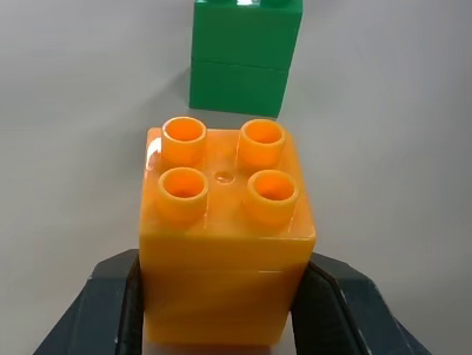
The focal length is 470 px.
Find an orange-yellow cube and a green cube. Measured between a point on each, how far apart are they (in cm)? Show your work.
Orange-yellow cube: pixel (224, 242), depth ~ 8.5 cm
Green cube: pixel (246, 35), depth ~ 15.5 cm
Offset in the image plane ~ 6.9 cm
Depth offset = 15.5 - 8.5 = 7.0 cm
Distance = sqrt(offset in the image plane**2 + depth offset**2) = sqrt(6.9**2 + 7.0**2) = 9.8 cm
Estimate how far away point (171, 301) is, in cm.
9.8
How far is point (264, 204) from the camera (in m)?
0.082
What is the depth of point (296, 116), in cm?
17.9
